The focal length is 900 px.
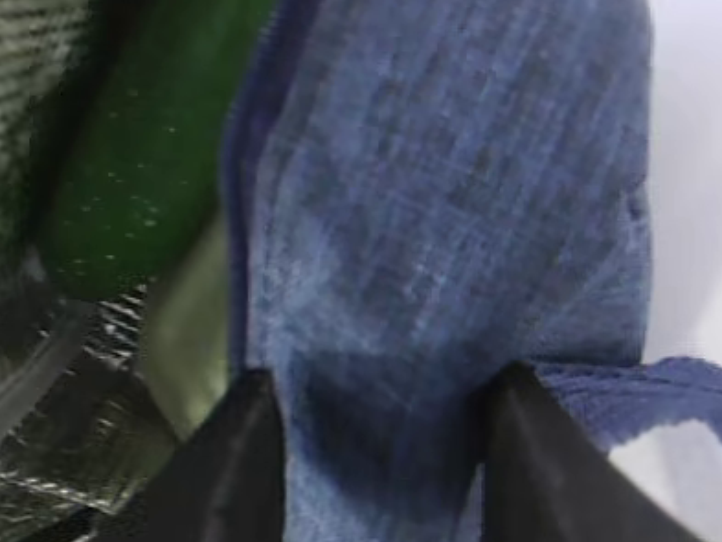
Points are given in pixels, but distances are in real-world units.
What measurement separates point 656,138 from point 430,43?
187 mm

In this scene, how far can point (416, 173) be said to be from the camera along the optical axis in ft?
0.338

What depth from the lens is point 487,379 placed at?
0.114 m

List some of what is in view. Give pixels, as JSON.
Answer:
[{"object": "dark green cucumber", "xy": [180, 70]}]

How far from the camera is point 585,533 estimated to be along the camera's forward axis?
0.261ft

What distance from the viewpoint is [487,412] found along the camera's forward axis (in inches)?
4.35

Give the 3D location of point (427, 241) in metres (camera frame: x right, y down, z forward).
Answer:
(0.008, -0.003, 0.106)

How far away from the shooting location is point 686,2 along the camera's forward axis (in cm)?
27.0

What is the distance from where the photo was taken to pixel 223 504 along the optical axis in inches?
3.38

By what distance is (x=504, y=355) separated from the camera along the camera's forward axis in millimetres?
114

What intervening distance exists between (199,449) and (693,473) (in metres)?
0.186

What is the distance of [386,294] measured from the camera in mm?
109

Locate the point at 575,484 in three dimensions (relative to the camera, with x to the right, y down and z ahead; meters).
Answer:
(0.021, 0.021, 0.087)

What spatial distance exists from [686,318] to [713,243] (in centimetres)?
2.2
